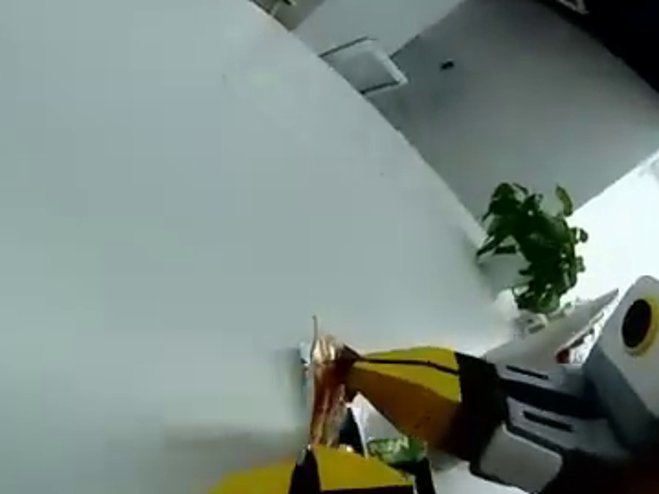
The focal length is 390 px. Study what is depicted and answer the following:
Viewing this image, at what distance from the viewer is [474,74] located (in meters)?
2.916

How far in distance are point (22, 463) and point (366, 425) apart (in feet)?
0.629

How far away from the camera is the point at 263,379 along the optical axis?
7.33 inches

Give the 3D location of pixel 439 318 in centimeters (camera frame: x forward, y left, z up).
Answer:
(46.8, -13.9, -8.8)

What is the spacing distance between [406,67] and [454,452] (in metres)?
3.733

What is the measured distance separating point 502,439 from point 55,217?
205 millimetres

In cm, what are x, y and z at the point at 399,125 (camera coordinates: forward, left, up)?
(325.5, -62.3, 106.2)

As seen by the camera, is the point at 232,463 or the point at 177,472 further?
the point at 232,463

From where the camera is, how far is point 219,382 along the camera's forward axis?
16.3 cm

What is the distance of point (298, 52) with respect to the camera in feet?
2.659

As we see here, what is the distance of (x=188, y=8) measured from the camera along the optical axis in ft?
1.471

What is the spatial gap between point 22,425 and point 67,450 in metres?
0.017

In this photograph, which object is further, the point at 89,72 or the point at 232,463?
the point at 89,72

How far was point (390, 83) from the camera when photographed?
4.564 feet

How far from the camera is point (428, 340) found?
15.63 inches

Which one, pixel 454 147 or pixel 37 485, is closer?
pixel 37 485

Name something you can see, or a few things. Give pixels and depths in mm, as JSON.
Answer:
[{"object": "plant", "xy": [535, 243], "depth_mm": 888}]

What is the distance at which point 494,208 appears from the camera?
3.504 feet
